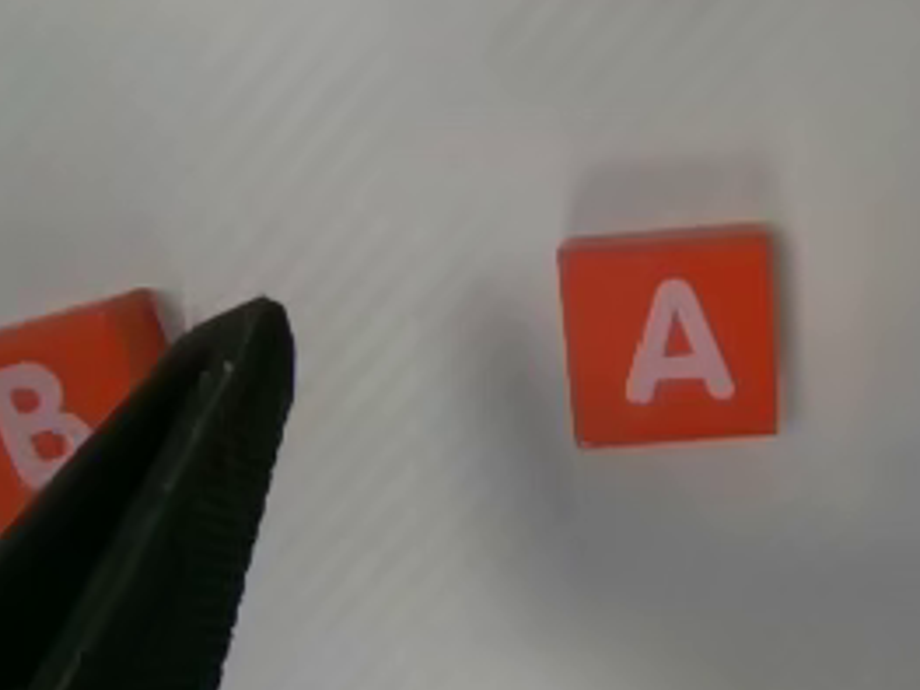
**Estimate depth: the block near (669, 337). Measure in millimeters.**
160 millimeters

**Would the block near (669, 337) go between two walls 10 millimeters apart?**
no

